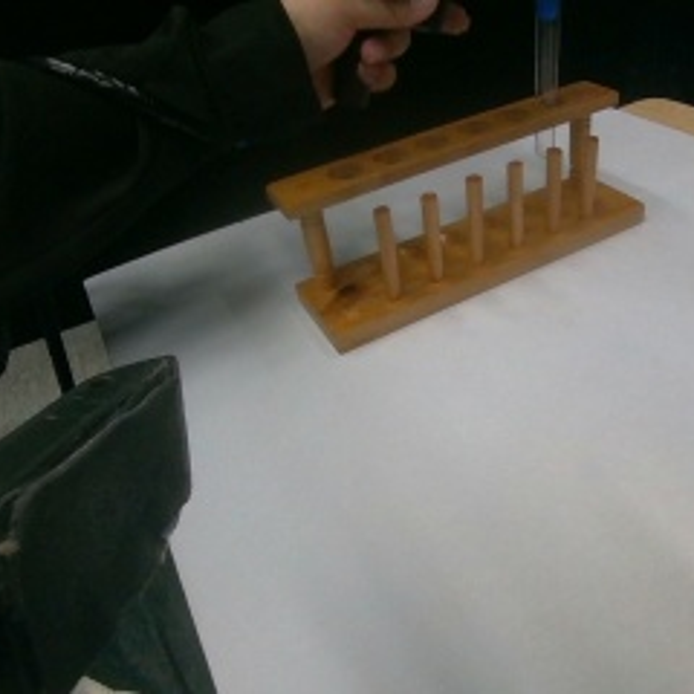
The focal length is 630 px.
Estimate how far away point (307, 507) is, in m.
0.288
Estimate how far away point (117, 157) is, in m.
0.332
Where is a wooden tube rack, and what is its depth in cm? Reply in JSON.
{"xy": [371, 296], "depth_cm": 38.8}
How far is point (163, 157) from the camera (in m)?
0.342
